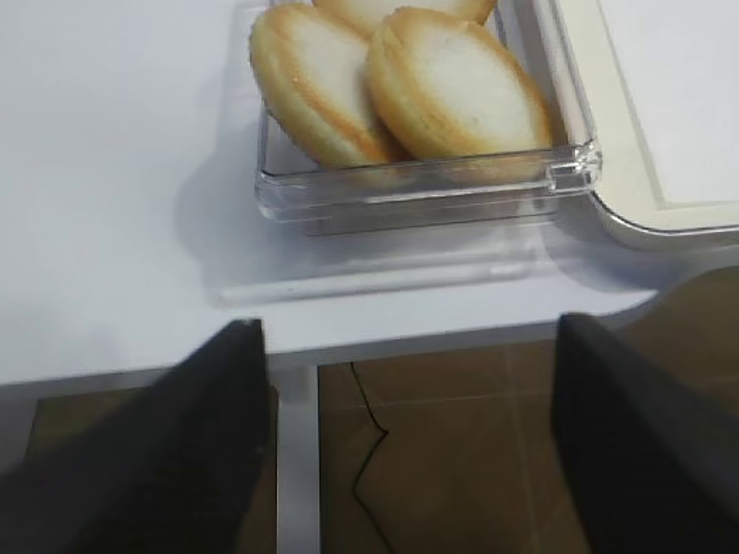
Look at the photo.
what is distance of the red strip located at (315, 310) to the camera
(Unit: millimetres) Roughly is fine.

Not found

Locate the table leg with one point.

(298, 484)

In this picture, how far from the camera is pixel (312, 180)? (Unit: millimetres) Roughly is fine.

261 millimetres

